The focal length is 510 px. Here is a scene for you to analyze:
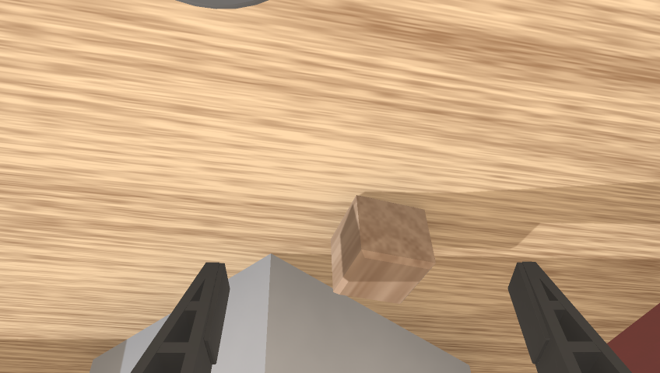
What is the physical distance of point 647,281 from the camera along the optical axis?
7.20 inches

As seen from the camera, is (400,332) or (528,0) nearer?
(528,0)

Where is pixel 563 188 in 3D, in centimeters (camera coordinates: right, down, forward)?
(6.6, 0.1, 14.4)

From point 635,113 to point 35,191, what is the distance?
15.6 cm

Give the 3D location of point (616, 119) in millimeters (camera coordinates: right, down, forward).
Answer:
(71, -17, 126)

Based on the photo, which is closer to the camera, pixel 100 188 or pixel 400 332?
pixel 100 188

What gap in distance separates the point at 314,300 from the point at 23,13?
11.3 cm

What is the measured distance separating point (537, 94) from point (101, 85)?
0.326 ft

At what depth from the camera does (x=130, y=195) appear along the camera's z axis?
0.459ft

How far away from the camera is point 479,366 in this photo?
0.232 meters

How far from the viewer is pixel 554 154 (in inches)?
5.28

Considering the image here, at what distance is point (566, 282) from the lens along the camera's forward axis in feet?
0.595

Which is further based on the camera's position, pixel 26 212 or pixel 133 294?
pixel 133 294

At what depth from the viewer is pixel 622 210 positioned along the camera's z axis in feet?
0.500

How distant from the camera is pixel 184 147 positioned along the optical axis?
12.8 cm

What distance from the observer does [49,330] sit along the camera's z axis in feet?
0.635

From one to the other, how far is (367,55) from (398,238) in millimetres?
50
